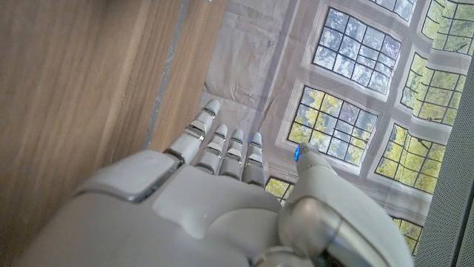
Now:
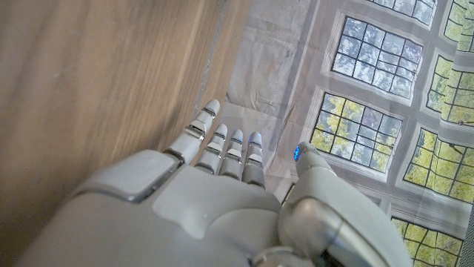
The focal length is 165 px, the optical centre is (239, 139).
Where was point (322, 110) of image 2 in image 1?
[301, 103]
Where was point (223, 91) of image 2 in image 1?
[199, 81]
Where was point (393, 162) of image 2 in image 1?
[367, 156]
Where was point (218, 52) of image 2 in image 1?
[186, 38]
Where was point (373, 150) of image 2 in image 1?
[349, 144]
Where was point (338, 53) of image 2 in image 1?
[319, 46]
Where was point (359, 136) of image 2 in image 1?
[336, 130]
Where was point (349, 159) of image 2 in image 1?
[326, 152]
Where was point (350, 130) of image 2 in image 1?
[328, 124]
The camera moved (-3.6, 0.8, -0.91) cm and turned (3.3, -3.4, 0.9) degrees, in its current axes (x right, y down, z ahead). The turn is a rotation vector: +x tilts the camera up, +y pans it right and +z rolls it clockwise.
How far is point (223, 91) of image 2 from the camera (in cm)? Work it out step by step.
Same point in image 1: (199, 81)
Lens distortion: small
With the camera's turn undone = (199, 81) rotated by (-3.3, 3.4, -0.9) degrees = (209, 93)
Disparity in x = 209 − 223 = -14 px
Pixels from centre = 209 − 239 = -30 px
Depth = (focal length × move right − pixels from centre × move ahead) ÷ disparity = (165 × (-3.6) − (-30) × (-0.91)) ÷ (-14) = (-594 − 27.3) ÷ (-14) = -621.3 ÷ (-14) = 44.4 cm
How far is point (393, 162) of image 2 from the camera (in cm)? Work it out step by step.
Same point in image 1: (367, 156)
Lens distortion: small
With the camera's turn undone = (367, 156) rotated by (-3.3, 3.4, -0.9) degrees = (385, 165)
Disparity in x = 385 − 393 = -8 px, too small to triangulate
Estimated depth ≈ 52.2 cm
